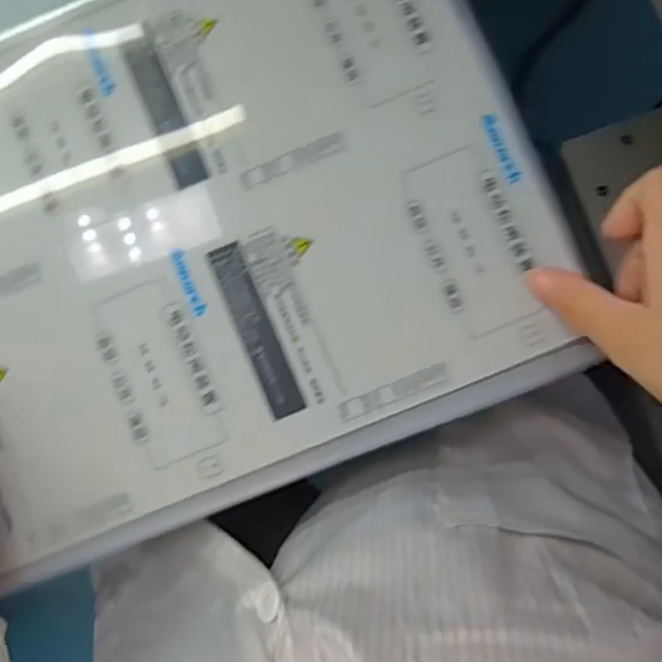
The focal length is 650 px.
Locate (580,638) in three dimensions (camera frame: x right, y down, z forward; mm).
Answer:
(100, 127, 292)

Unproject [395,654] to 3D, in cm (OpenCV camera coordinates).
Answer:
(2.4, 13.5, 28.3)

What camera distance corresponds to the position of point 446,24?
0.36 metres

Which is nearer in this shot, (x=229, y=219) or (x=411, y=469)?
(x=229, y=219)

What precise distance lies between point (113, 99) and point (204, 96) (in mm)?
51

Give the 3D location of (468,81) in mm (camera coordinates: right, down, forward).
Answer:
(71, -134, 355)

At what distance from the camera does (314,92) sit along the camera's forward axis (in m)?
0.35

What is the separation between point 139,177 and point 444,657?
27.2 cm

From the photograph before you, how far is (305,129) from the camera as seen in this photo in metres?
0.35

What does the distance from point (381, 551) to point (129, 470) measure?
13.8 centimetres

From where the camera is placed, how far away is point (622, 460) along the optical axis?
469 mm

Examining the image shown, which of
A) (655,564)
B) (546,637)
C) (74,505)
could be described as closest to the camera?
(546,637)

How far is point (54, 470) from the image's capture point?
1.102 ft

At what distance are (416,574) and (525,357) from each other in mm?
121

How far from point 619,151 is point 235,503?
0.56m

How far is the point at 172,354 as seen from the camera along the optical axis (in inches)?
13.43

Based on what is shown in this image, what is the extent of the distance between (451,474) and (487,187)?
6.41 inches

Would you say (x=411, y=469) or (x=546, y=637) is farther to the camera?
(x=411, y=469)

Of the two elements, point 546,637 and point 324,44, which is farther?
point 324,44

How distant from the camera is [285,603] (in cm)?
32.3

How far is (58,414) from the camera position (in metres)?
0.34

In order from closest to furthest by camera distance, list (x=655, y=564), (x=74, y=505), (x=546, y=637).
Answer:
(x=546, y=637) → (x=74, y=505) → (x=655, y=564)

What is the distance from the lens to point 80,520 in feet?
1.10
